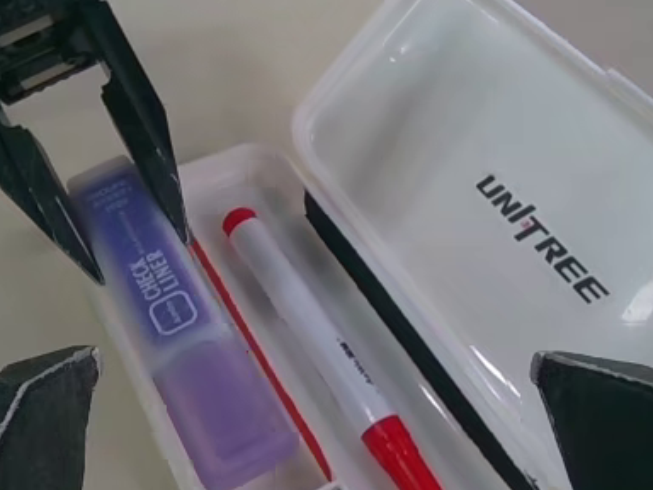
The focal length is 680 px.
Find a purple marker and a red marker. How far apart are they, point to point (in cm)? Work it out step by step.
Purple marker: pixel (228, 415), depth ≈ 19.0 cm
Red marker: pixel (361, 398), depth ≈ 20.6 cm
Offset in the image plane ≈ 3.9 cm
Depth offset = 20.6 - 19.0 = 1.6 cm
Total distance = √(offset in the image plane² + depth offset²) = √(3.9² + 1.6²) = 4.2 cm
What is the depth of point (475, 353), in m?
0.210
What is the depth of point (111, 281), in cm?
20.6
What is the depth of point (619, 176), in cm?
18.8
